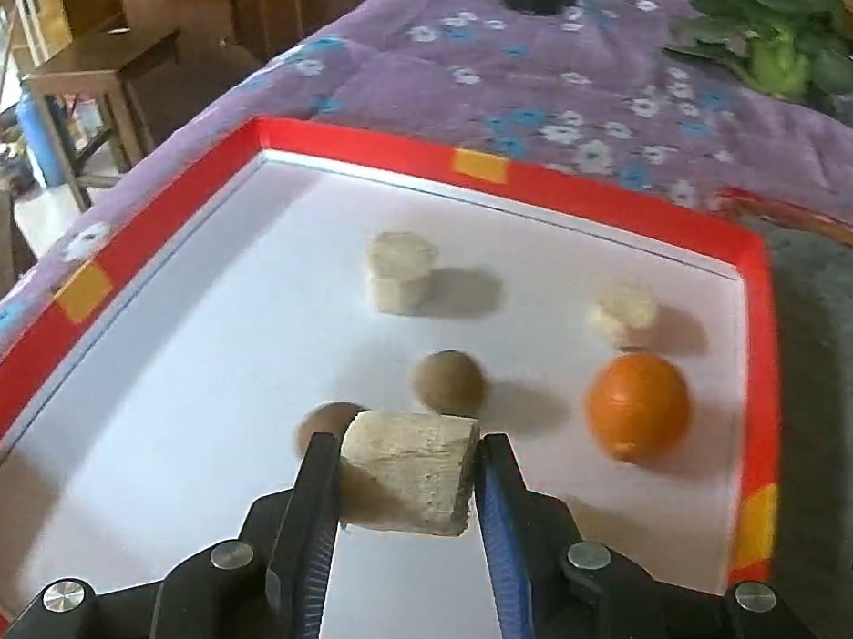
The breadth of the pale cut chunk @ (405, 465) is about 26 millimeters.
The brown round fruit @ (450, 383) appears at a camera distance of 177 millimeters.
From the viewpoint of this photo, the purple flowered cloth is 361 millimeters away.
